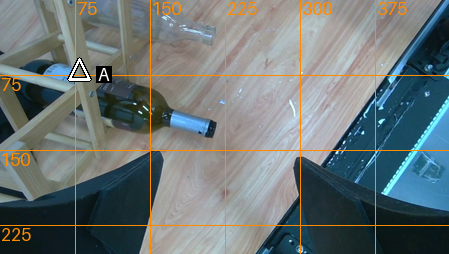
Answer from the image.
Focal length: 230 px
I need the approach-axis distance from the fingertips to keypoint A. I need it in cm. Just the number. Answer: 12.4
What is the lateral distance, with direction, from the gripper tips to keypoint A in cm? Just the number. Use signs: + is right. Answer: -16.4
